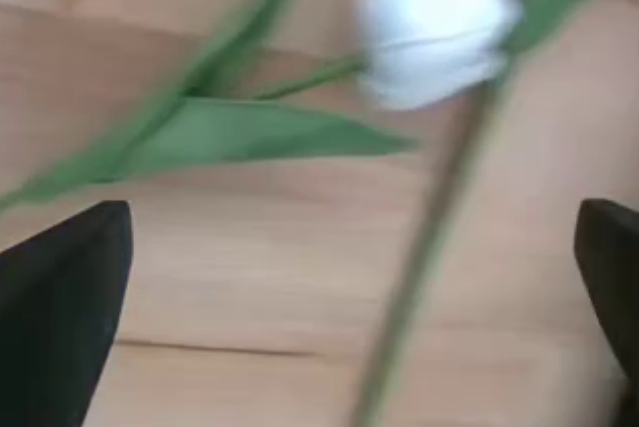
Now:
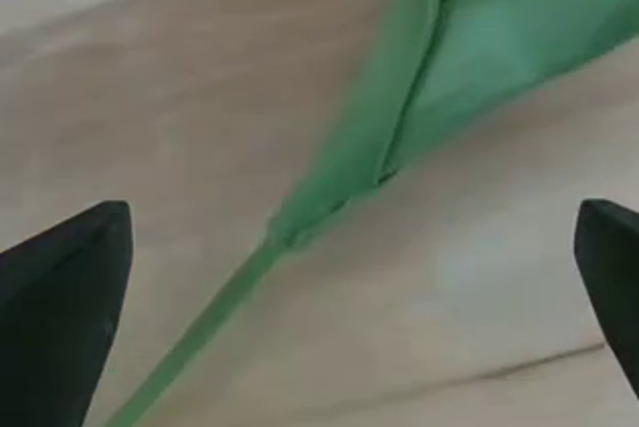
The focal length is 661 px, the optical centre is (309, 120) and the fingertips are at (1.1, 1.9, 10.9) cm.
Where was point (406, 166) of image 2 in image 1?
[125, 178]
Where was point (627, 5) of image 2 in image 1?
[262, 141]
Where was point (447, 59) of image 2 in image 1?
[172, 127]
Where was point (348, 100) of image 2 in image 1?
[112, 127]
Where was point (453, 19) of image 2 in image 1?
[184, 108]
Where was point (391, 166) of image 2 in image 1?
[113, 175]
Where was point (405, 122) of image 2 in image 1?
[131, 152]
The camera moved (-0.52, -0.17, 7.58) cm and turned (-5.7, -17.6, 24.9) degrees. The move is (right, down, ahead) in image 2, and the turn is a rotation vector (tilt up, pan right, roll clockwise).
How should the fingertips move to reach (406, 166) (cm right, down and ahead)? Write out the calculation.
In image 1: (125, 178)
Lens distortion: small
With the camera's turn undone = (125, 178) rotated by (5.7, 17.6, -24.9) degrees = (353, 139)
Disparity in x = 353 - 406 = -53 px
Pixels from centre = 353 - 309 = 44 px
Depth = (focal length * move right - pixels from centre * move ahead) / disparity = (661 * (-0.52) - 44 * 7.58) / (-53) = (-343.72 - 333.52) / (-53) = -677.24 / (-53) = 12.8 cm
Right of the camera = (x - centre x) * depth / focal length = (406 - 309) * 12.8 / 661 = 1.9 cm
Down from the camera = (y - centre y) * depth / focal length = (166 - 120) * 12.8 / 661 = 0.9 cm
From the fingertips = (right, down, depth) - fingertips = (1.9, 0.9, 12.8) - (1.1, 1.9, 10.9) = (0.8, -1.0, 1.9) cm
Is that point where the fingertips would close? no
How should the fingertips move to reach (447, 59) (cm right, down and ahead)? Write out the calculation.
In image 1: (172, 127)
Lens distortion: small
With the camera's turn undone = (172, 127) rotated by (5.7, 17.6, -24.9) degrees = (372, 76)
Disparity in x = 372 - 447 = -75 px
Pixels from centre = 372 - 309 = 63 px
Depth = (focal length * move right - pixels from centre * move ahead) / disparity = (661 * (-0.52) - 63 * 7.58) / (-75) = (-343.72 - 477.54) / (-75) = -821.26 / (-75) = 11.0 cm
Right of the camera = (x - centre x) * depth / focal length = (447 - 309) * 11.0 / 661 = 2.3 cm
Down from the camera = (y - centre y) * depth / focal length = (59 - 120) * 11.0 / 661 = -1.0 cm
From the fingertips = (right, down, depth) - fingertips = (2.3, -1.0, 11.0) - (1.1, 1.9, 10.9) = (1.2, -2.9, 0.1) cm
Is that point where the fingertips would close? no
